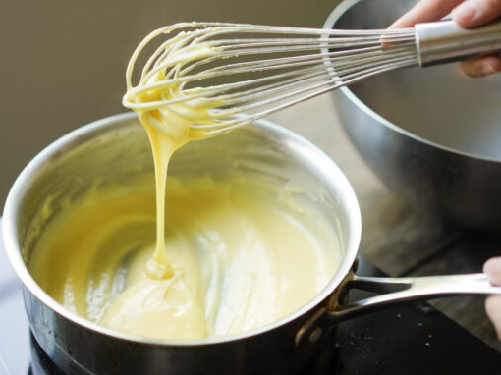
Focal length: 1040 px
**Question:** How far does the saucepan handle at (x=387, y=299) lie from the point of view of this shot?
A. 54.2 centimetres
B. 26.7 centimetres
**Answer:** A

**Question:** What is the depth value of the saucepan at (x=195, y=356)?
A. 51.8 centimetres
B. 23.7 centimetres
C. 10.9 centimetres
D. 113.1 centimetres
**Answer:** A

